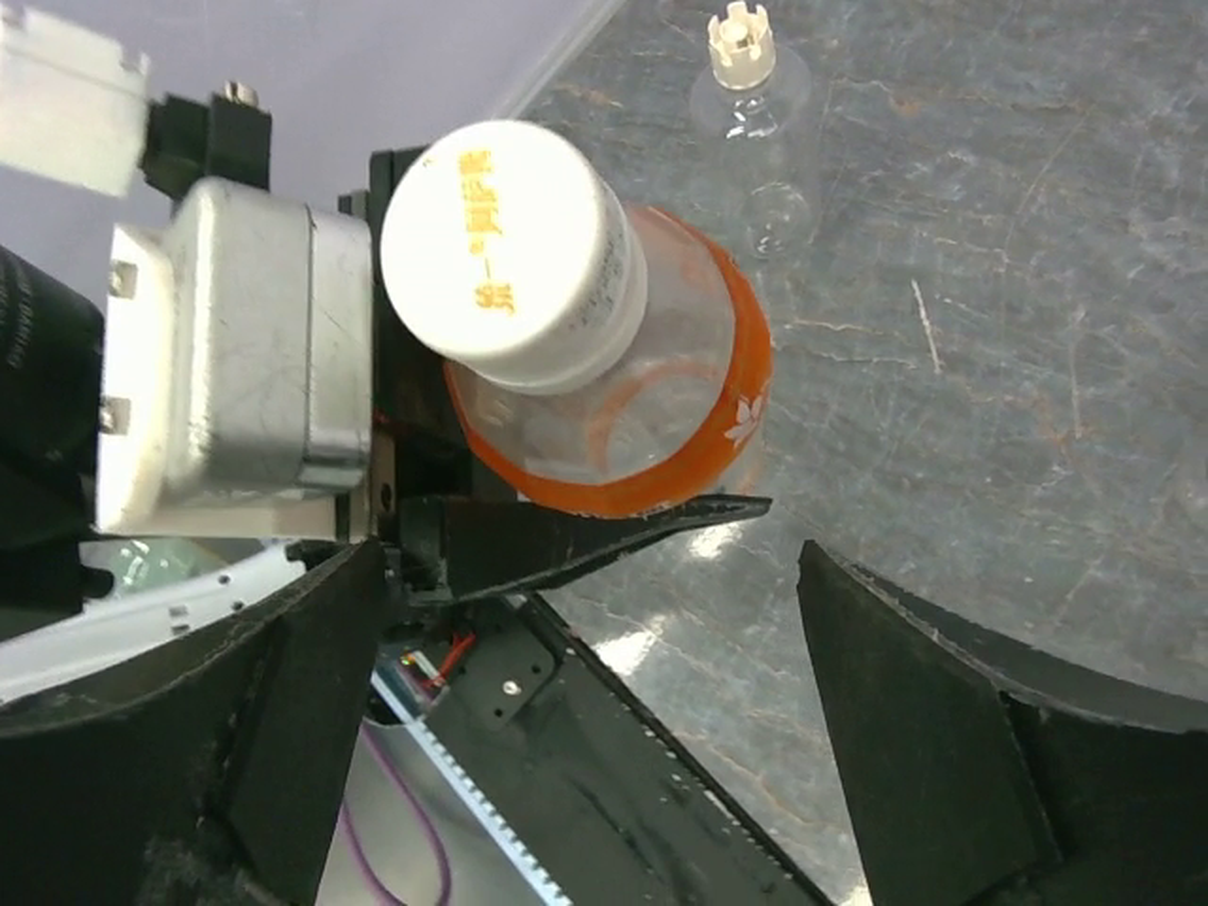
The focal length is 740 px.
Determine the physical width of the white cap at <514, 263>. Probably around 36 mm.
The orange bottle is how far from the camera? The depth is 95 mm.
